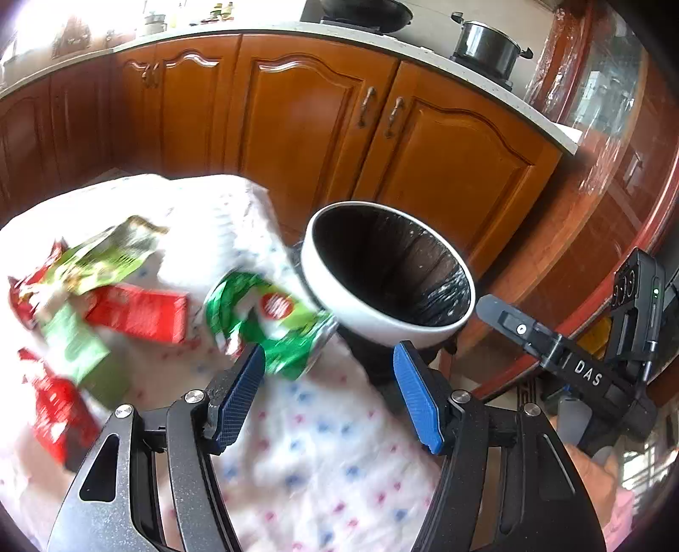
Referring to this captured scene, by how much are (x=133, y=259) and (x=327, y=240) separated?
0.709 ft

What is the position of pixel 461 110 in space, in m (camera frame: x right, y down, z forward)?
(0.308, -0.384, 0.445)

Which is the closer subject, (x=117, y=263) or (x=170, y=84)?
(x=117, y=263)

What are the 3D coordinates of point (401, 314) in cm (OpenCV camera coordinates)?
(10.7, 5.0, 36.0)

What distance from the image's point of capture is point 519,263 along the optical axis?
0.60 metres

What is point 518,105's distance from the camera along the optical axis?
35.0cm

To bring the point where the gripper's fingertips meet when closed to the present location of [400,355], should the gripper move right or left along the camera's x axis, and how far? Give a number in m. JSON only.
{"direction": "right", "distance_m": 0.033}

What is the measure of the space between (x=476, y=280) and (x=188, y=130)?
110.1 cm

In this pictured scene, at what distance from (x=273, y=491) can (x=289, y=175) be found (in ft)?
2.49

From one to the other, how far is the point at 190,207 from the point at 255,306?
4.18 inches

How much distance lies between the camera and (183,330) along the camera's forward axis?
143 mm

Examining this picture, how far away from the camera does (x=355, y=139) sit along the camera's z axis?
59.4 centimetres

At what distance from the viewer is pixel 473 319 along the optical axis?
2.519 feet

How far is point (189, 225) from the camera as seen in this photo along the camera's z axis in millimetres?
188

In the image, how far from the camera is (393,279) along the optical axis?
1.276 ft

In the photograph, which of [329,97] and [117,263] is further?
[329,97]

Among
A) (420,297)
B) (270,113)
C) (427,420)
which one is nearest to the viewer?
(427,420)

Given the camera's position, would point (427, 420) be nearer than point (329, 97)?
Yes

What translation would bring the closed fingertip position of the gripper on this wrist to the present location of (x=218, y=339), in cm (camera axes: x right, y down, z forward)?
(-6.6, 0.2, 1.8)

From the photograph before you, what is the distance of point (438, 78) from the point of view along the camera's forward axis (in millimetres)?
417

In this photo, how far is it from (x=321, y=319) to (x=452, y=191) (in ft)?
1.88

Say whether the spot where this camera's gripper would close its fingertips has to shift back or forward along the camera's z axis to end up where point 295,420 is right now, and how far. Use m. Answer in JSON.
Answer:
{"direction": "forward", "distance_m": 0.029}

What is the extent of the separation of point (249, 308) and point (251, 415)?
7.4 centimetres

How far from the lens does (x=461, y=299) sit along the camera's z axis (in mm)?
275

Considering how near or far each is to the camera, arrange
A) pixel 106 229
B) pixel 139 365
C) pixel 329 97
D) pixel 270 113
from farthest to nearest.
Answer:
pixel 270 113 → pixel 329 97 → pixel 106 229 → pixel 139 365

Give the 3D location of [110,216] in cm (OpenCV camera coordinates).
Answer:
(-26.6, -7.7, 23.5)

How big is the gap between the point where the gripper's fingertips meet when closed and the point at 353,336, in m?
0.10
